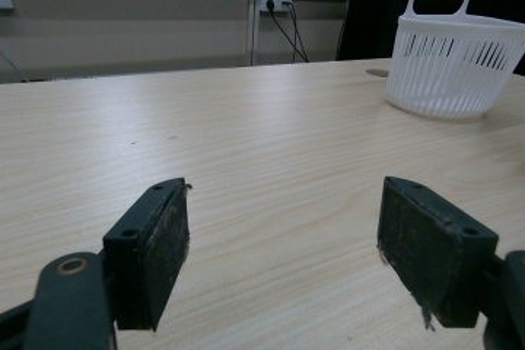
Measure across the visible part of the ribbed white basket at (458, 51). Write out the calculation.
Real size ≈ 12.3 cm
Opposite edges: (395, 39), (504, 81)
Size in the image = √((504 − 395)² + (81 − 39)²) = 117 px
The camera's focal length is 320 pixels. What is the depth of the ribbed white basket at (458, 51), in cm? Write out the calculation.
Depth = focal length × real size ÷ size in the image = 320 × 12.3 ÷ 117 = 33.6 cm
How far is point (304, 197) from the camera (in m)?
0.219
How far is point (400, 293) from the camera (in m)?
0.157
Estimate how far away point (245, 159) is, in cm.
25.6
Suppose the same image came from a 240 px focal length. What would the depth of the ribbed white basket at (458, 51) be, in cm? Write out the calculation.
Depth = focal length × real size ÷ size in the image = 240 × 12.3 ÷ 117 = 25.2 cm
